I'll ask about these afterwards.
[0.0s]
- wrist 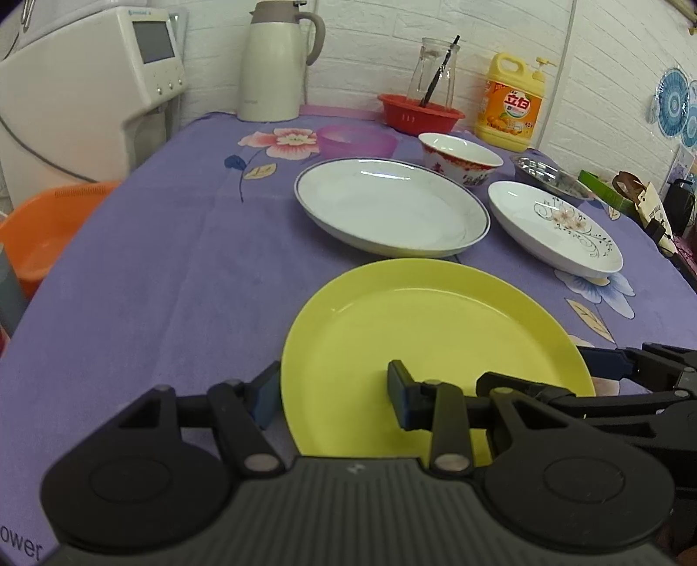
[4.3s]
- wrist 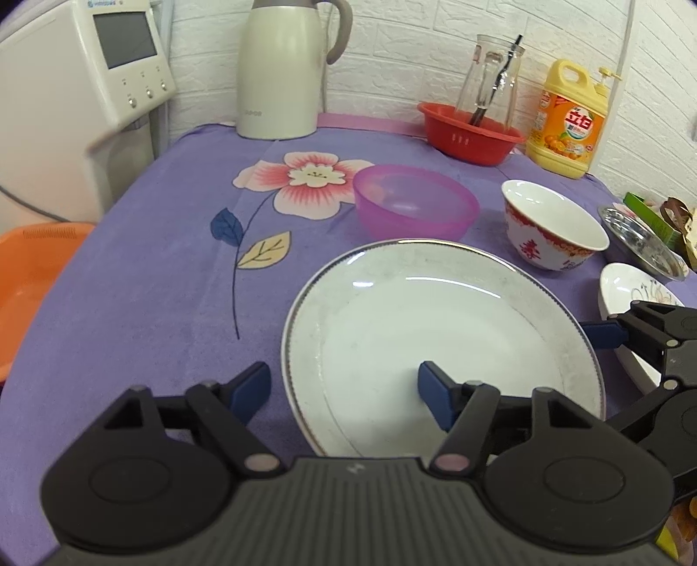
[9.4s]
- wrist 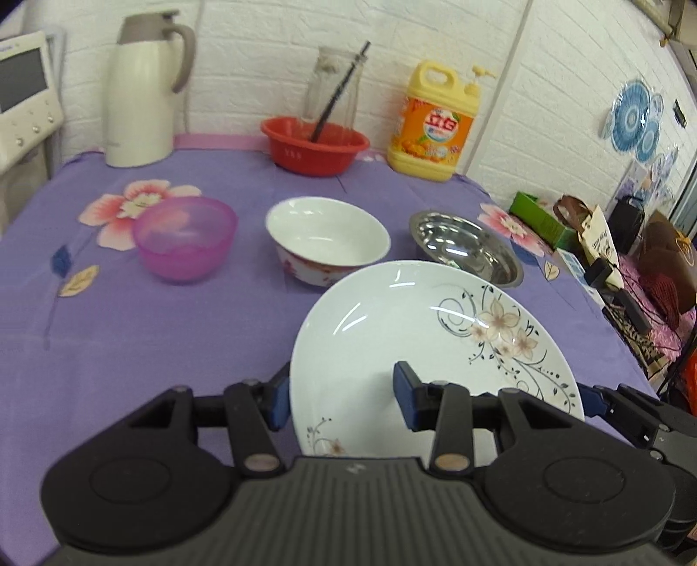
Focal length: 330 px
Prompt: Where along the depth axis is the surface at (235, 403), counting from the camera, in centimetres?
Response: 8.5 cm.

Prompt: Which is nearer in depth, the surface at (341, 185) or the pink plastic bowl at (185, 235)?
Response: The pink plastic bowl at (185, 235).

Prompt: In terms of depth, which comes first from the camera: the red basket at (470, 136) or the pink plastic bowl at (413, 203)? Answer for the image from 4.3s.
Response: The pink plastic bowl.

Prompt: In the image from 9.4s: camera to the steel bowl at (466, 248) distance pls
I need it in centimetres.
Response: 38.4 cm.

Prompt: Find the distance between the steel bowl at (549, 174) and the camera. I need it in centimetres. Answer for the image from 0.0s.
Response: 43.3 cm.

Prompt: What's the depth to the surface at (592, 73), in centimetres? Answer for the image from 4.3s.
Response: 46.5 cm.

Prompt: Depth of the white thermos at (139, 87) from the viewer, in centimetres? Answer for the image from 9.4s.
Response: 32.3 cm.

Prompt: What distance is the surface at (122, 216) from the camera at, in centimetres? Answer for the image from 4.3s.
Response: 24.4 cm.

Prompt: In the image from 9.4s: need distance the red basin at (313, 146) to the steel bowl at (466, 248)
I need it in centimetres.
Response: 25.2 cm.

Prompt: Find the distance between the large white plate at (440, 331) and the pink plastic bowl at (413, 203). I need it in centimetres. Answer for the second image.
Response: 15.0 cm.

